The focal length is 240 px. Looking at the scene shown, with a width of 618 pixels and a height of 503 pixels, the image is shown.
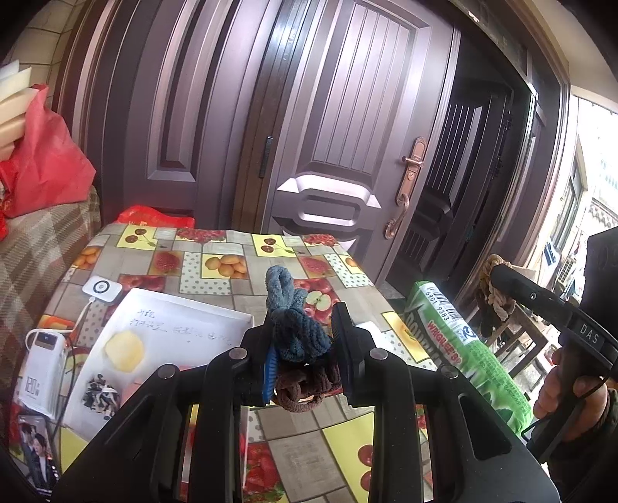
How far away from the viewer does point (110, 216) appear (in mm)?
679

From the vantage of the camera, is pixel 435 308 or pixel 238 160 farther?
pixel 238 160

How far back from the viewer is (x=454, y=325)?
621mm

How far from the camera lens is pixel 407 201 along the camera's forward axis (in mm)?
1080

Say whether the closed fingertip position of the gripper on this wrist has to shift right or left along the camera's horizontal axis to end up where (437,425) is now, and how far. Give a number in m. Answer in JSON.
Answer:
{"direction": "right", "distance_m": 0.042}

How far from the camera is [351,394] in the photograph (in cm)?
7.1

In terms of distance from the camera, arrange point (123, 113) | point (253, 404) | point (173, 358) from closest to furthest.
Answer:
point (253, 404) → point (173, 358) → point (123, 113)

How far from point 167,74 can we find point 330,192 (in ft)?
2.788

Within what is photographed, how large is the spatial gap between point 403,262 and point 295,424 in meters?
1.975

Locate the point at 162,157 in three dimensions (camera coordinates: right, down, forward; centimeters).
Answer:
(-55.4, -37.0, 75.0)

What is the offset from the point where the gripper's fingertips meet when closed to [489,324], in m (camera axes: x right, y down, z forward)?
(0.155, 0.025, 0.018)

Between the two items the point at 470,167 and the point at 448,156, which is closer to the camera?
the point at 470,167

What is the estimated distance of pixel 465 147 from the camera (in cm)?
141.4

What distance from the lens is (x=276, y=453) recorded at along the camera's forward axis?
24.1 centimetres

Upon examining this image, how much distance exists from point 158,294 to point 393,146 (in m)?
1.058

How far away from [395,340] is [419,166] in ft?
2.864

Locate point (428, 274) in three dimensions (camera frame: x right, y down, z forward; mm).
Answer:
(1055, 180, 1852)

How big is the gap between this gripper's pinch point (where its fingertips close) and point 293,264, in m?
0.547

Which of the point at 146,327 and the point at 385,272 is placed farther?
the point at 385,272

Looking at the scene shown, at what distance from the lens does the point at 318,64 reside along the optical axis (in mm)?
712

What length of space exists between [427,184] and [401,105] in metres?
1.090

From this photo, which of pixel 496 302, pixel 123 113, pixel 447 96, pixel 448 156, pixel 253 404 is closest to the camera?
pixel 253 404

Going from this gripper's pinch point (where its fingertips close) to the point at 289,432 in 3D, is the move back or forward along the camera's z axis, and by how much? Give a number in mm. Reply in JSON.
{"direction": "forward", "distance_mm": 146}

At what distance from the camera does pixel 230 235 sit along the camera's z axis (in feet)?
2.339

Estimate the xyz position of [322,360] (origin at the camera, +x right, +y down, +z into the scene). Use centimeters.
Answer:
(0.8, 4.8, 9.9)

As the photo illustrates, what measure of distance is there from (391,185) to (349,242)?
1.165 ft

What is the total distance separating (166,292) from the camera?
17.55 inches
